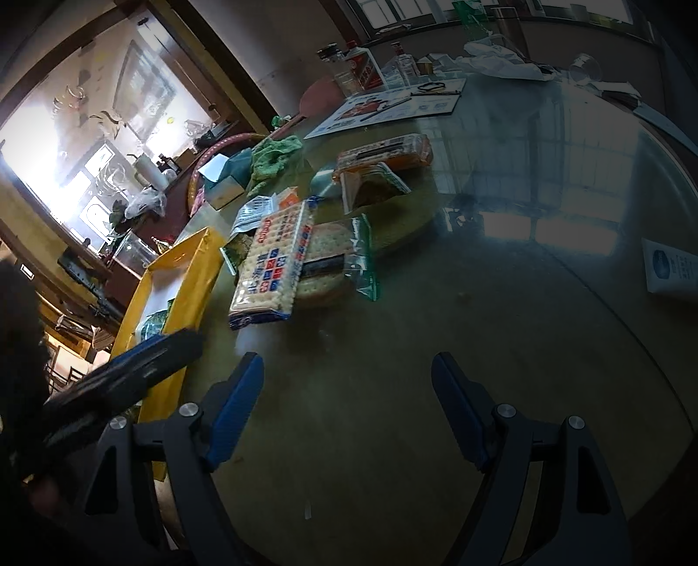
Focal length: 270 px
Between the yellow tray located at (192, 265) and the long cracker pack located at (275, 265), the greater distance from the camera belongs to the yellow tray.
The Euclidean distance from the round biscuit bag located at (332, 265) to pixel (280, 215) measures 0.075 metres.
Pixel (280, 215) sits 0.237 metres from the camera.
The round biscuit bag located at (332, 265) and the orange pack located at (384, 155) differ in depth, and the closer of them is the round biscuit bag.
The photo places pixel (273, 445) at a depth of 0.195 metres.
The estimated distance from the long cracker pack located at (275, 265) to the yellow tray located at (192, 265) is 0.142 metres.
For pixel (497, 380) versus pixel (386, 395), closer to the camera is pixel (497, 380).
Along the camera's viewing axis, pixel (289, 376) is 0.230 metres out.
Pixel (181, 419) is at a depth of 0.066 metres.
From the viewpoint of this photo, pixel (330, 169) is 0.368 metres away.
